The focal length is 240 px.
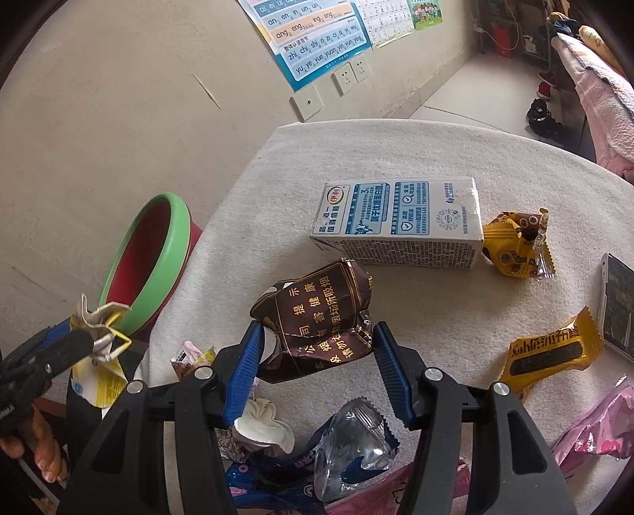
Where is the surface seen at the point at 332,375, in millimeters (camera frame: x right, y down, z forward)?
(10, 73, 152)

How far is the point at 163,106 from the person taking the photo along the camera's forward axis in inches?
13.46

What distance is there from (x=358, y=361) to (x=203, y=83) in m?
0.578

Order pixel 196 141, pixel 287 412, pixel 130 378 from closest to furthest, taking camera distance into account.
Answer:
pixel 287 412 → pixel 130 378 → pixel 196 141

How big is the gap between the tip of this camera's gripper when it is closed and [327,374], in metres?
0.044

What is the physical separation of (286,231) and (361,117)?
0.742 m

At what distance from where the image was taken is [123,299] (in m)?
0.348

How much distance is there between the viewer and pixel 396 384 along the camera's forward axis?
0.258ft

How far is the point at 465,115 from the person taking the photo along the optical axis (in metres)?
0.791

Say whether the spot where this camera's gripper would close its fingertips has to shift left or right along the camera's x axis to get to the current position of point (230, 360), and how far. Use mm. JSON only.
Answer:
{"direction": "left", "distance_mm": 34}

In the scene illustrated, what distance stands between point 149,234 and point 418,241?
452 millimetres

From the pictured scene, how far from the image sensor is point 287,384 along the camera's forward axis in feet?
0.526

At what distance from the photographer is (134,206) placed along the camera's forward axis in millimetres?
411

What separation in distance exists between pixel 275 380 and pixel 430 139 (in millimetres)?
255

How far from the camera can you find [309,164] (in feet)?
0.844

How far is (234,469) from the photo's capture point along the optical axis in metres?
0.122

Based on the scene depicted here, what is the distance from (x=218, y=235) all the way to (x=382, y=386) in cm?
23.0

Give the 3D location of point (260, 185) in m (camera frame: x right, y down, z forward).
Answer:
(-0.068, -0.098, 0.276)

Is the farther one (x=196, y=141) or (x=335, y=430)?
(x=196, y=141)

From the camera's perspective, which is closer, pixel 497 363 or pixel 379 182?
pixel 497 363

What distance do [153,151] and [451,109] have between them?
1.181m

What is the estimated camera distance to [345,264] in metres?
0.113

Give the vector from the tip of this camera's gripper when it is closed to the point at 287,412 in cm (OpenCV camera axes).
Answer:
(-2.3, 6.6, 2.1)

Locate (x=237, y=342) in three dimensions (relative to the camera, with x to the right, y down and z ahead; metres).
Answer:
(-0.067, 0.063, 0.192)

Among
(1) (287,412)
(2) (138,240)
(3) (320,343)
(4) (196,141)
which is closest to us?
(3) (320,343)

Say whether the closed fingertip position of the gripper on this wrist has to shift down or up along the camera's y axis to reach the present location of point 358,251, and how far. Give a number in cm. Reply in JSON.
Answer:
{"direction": "up", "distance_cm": 4.7}

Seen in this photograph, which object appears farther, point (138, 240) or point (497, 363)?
point (138, 240)
